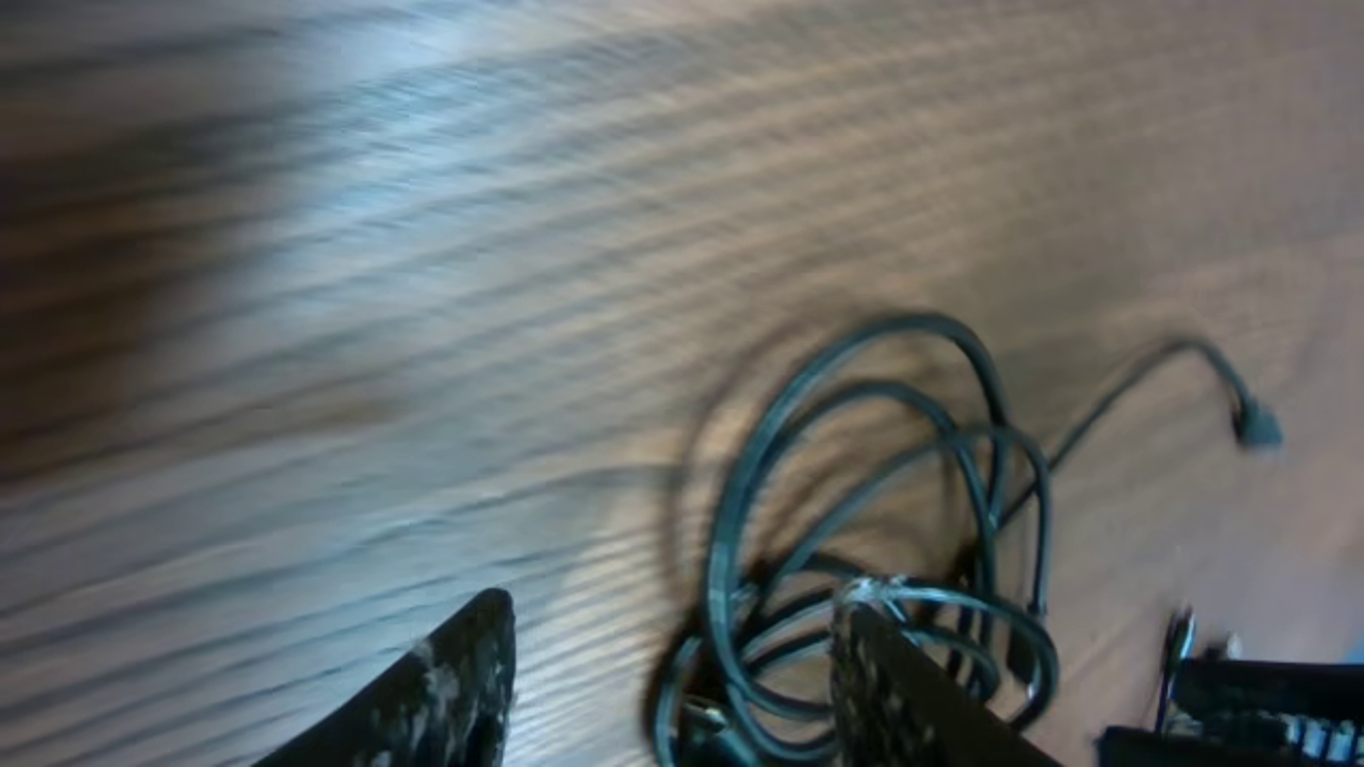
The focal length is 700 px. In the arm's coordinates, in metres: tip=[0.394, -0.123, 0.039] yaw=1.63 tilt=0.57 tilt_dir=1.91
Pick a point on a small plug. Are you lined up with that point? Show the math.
Small plug: pixel (1252, 422)
Where the gripper would land: (548, 493)
Gap right in the image ≈ 0.351 m
Gap up in the image ≈ -0.054 m, ignoring height (the point only appears above the landing spot because of the viewpoint)
Image right, in the arm's axes = (cos(yaw), sin(yaw)) = (cos(1.63), sin(1.63)) = (-0.059, 0.998)
Image up, in the arm's axes = (-sin(yaw), cos(yaw)) = (-0.998, -0.059)
Move = gap right × image right + gap up × image up = 0.351 × (-0.059, 0.998) + (-0.054) × (-0.998, -0.059) = (0.033, 0.353) m
New position = tip + move = (0.394, -0.123) + (0.033, 0.353) = (0.427, 0.230) m
Length of the move = √(0.033² + 0.353²) = 0.355 m
Lined up (within 0.02 m)? 0.355 ≥ 0.02, so no
